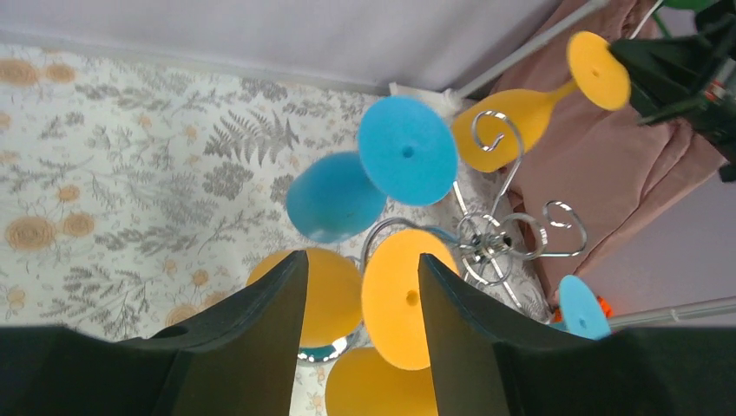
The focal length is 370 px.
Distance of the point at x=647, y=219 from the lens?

571 millimetres, roughly.

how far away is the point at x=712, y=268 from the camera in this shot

659 millimetres.

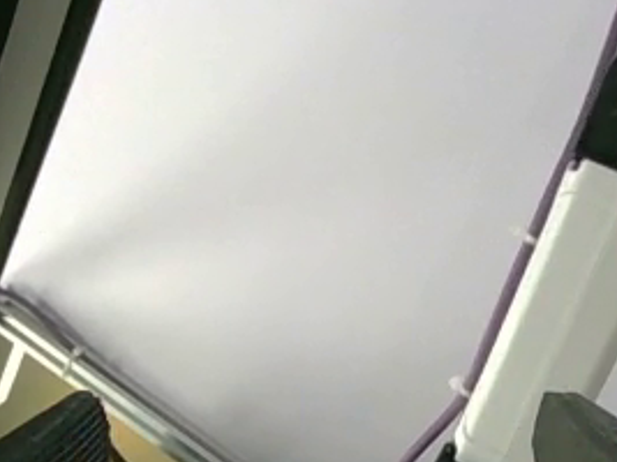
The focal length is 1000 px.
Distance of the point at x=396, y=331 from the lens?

912 millimetres, roughly.

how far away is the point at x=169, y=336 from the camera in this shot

1031 millimetres.

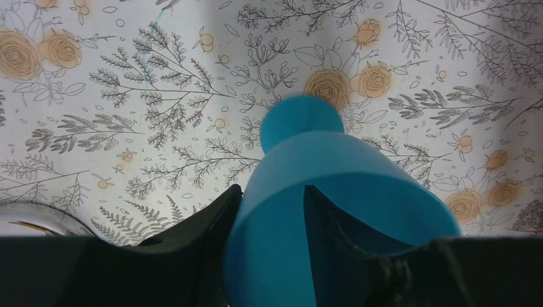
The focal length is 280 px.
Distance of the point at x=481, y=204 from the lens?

275 millimetres, roughly.

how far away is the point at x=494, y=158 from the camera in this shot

258 millimetres.

